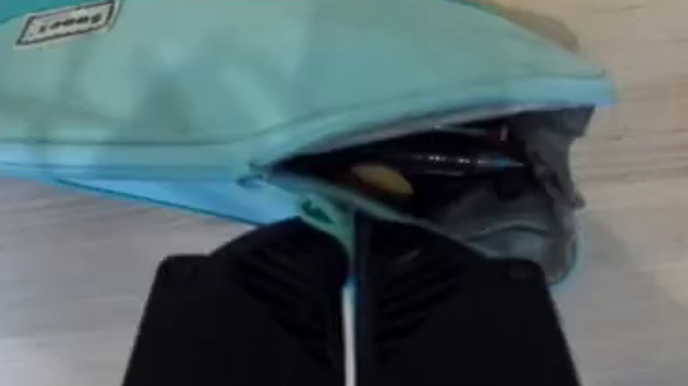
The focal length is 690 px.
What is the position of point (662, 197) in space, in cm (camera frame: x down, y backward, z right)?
(0.2, -30.1, 13.9)

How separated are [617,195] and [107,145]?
0.213 metres

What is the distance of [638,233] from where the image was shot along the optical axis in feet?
1.006

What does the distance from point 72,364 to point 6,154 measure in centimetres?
16.0

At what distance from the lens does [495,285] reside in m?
0.164

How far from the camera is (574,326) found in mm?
323

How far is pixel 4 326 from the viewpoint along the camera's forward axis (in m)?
0.319

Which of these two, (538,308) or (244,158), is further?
(244,158)

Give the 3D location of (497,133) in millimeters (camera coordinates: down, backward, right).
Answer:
(-20, -232, 52)

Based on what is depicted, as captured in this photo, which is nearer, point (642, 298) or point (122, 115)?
point (122, 115)

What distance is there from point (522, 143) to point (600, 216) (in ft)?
0.302

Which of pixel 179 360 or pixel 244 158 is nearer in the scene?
pixel 179 360

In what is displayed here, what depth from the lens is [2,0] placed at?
261mm

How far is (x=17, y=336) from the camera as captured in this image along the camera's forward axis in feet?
1.052

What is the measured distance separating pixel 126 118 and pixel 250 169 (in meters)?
0.045

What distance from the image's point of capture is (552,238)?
9.08 inches

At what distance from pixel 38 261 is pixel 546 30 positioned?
0.790 feet

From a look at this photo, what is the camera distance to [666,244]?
30.9 cm

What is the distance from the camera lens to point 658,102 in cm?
28.6

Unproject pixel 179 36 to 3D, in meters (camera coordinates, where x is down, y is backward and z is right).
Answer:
(-0.051, -0.219, -0.053)

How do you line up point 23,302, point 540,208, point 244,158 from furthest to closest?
point 23,302 → point 540,208 → point 244,158

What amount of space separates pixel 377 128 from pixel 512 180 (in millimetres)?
62

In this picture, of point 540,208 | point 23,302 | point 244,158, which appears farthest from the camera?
point 23,302
